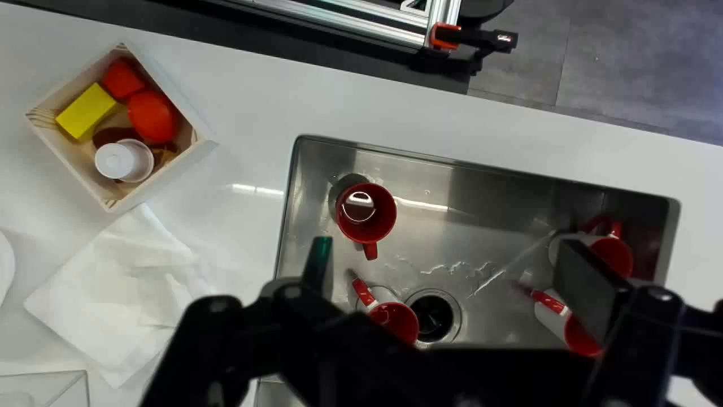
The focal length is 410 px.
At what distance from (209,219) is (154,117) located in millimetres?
134

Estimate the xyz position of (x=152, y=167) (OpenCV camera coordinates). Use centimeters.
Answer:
(-23.8, -4.4, 46.5)

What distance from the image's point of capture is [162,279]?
50.6 centimetres

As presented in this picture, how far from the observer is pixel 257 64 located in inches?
19.91

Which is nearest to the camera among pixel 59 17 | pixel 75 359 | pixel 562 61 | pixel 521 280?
pixel 59 17

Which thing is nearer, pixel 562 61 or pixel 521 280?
pixel 521 280

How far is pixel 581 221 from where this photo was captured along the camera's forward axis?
0.680 meters

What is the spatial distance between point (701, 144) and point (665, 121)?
1016 mm

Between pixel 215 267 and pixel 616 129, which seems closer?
pixel 215 267

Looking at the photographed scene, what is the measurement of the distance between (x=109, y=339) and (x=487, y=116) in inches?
21.62

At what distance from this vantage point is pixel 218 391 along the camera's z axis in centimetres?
8.1

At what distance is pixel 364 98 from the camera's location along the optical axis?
20.69 inches

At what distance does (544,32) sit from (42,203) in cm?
141.3

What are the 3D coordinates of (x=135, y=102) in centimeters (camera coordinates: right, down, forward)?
(-25.2, -11.5, 45.8)

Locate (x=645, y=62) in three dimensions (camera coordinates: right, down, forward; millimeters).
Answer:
(951, -486, 1402)

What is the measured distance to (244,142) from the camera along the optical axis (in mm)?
513

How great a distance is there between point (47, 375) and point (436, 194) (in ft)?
1.881

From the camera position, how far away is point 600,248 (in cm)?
60.6

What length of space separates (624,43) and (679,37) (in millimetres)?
200

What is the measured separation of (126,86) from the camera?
0.458 meters

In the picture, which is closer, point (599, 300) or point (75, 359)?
point (599, 300)

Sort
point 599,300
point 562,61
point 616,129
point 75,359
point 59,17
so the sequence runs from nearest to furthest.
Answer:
point 599,300 < point 59,17 < point 75,359 < point 616,129 < point 562,61

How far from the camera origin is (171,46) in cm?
49.2
